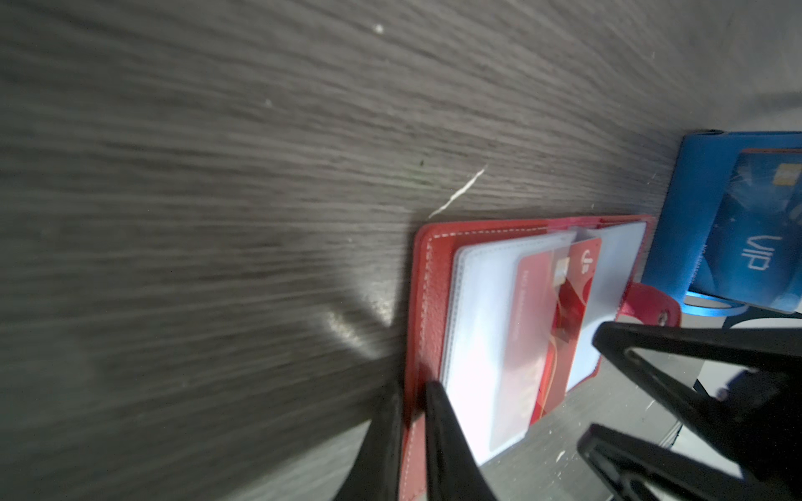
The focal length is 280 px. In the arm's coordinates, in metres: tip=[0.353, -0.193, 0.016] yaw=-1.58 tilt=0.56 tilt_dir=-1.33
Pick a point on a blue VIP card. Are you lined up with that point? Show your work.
Blue VIP card: at (736, 258)
Where the gripper would land: (404, 403)
Error right in the picture: about 0.218 m
Error up in the picture: about 0.014 m
Picture right, in the arm's axes = (cos(yaw), sin(yaw)) = (cos(-1.58), sin(-1.58)) = (-0.009, -1.000)
Picture up, in the arm's axes = (-sin(yaw), cos(yaw)) = (1.000, -0.009)
Move = error right * picture right + error up * picture up = 0.218 * (-0.009, -1.000) + 0.014 * (1.000, -0.009) = (0.012, -0.218) m
Target = tip + move = (0.353, -0.193) + (0.012, -0.218) = (0.365, -0.411) m
Distance to move = sqrt(0.012^2 + (-0.218)^2) = 0.218 m
Lined up (within 0.02 m)? 0.218 >= 0.02, so no
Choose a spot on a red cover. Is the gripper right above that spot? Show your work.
Red cover: at (441, 237)
Where the gripper would land: (404, 403)
Error right in the picture: about 0.012 m
Error up in the picture: about 0.054 m
Picture right, in the arm's axes = (cos(yaw), sin(yaw)) = (cos(-1.58), sin(-1.58)) = (-0.009, -1.000)
Picture up, in the arm's axes = (-sin(yaw), cos(yaw)) = (1.000, -0.009)
Move = error right * picture right + error up * picture up = 0.012 * (-0.009, -1.000) + 0.054 * (1.000, -0.009) = (0.054, -0.012) m
Target = tip + move = (0.353, -0.193) + (0.054, -0.012) = (0.407, -0.205) m
Distance to move = sqrt(0.054^2 + (-0.012)^2) = 0.055 m
Lined up (within 0.02 m)? 0.055 >= 0.02, so no
